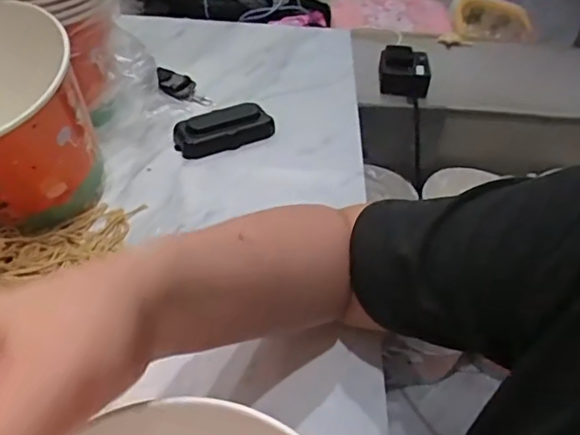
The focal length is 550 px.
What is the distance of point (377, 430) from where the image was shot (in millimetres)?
385

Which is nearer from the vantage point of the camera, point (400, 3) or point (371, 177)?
point (371, 177)

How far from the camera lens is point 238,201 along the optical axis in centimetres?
54.6

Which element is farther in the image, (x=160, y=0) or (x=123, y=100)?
(x=160, y=0)

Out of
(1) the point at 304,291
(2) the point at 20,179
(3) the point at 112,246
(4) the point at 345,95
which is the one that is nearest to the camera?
(1) the point at 304,291

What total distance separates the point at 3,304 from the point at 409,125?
70.5 cm

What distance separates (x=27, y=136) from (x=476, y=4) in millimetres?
1065

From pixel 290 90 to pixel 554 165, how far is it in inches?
18.19

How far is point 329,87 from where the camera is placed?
70.4 cm

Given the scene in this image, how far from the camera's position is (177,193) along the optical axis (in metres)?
0.547

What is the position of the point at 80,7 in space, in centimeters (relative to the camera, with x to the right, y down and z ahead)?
(-19.3, -19.3, 50.9)

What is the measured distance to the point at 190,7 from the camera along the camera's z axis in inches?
42.08

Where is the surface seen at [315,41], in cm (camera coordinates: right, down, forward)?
(3.5, -24.2, 75.9)

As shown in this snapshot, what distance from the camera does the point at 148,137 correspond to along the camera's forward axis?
600mm

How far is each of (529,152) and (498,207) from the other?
0.603 m

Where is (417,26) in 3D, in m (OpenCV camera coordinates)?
(0.265, -0.398, 1.149)

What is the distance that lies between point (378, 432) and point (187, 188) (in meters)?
0.294

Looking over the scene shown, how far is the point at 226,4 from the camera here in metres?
1.040

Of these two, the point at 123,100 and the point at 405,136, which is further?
the point at 405,136

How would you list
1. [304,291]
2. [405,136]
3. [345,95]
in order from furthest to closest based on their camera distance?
[405,136] → [345,95] → [304,291]

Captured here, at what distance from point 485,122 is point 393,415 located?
55.8 centimetres

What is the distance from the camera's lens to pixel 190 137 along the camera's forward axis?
0.582m

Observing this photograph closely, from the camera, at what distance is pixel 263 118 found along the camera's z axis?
1.998 feet
